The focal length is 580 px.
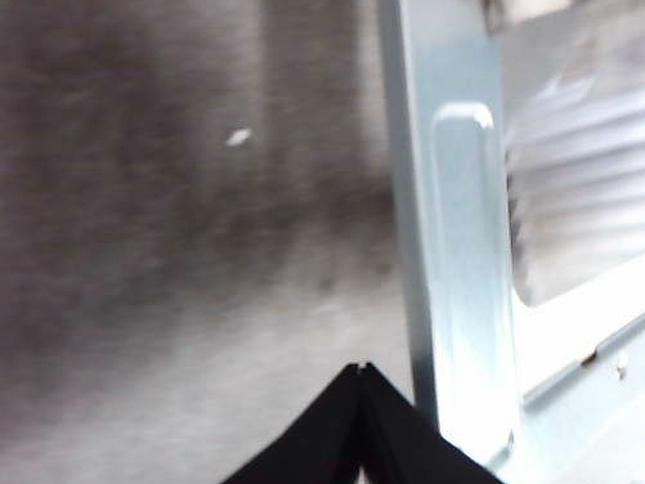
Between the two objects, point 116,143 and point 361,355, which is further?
point 361,355

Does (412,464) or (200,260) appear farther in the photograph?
(200,260)

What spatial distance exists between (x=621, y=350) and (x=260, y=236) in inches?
4.89

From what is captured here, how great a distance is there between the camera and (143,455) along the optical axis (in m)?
0.146

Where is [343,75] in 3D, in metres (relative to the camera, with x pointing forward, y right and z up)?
(0.172, 0.006, 0.049)

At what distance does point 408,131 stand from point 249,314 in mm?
73

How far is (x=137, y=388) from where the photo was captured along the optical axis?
14.2 cm

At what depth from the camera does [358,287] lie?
19.2 cm

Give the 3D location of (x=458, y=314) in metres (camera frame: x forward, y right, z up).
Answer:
(0.122, 0.029, -0.015)

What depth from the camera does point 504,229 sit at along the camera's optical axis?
0.134m

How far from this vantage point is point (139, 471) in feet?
0.478

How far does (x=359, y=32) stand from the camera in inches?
6.86

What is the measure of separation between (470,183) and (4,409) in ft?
0.350

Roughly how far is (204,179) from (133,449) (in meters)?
0.068

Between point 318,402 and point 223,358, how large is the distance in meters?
0.057

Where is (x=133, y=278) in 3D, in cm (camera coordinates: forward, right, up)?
(13.7, -4.3, -0.9)

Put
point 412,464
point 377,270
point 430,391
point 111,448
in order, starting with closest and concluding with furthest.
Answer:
1. point 412,464
2. point 430,391
3. point 111,448
4. point 377,270

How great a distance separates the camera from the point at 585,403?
0.165 metres

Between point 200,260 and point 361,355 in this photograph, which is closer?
point 200,260

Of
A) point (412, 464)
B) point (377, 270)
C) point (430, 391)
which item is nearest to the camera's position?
point (412, 464)

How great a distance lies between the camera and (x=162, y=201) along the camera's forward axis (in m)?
0.139

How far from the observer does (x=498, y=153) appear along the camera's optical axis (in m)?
0.133

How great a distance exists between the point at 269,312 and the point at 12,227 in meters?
0.070
